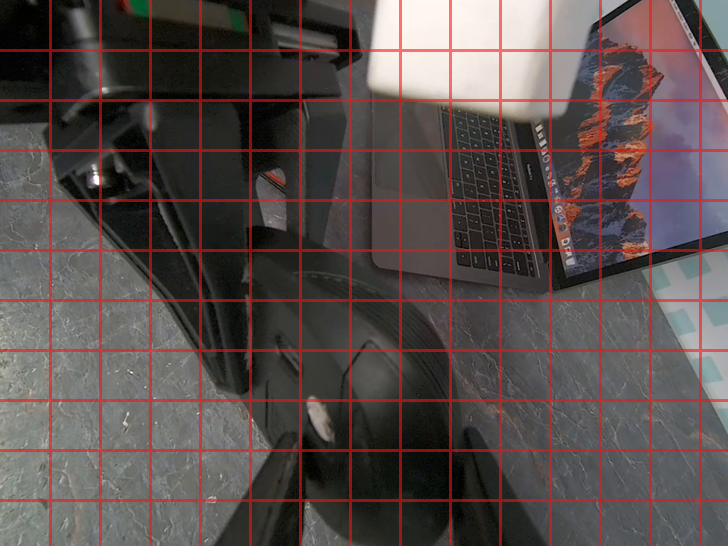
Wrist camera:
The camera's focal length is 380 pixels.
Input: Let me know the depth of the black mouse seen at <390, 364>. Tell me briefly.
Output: The depth is 0.081m.
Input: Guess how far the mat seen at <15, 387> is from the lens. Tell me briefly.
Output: I'd estimate 0.254m.
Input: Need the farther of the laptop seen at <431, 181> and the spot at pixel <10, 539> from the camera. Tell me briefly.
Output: The laptop seen at <431, 181> is further.
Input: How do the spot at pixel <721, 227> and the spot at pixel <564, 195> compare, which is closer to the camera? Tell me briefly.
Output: The spot at pixel <721, 227> is the nearer one.
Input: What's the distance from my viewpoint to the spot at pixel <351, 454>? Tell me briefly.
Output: That's 0.088m.
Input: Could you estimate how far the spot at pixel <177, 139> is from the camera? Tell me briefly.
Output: Maybe 0.083m.
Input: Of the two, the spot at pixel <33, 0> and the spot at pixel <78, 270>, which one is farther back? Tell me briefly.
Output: I think the spot at pixel <78, 270>.
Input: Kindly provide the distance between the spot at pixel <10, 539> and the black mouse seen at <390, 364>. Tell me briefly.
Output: ~0.281m
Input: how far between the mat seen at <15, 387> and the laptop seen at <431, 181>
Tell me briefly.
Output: Looks like 0.383m.
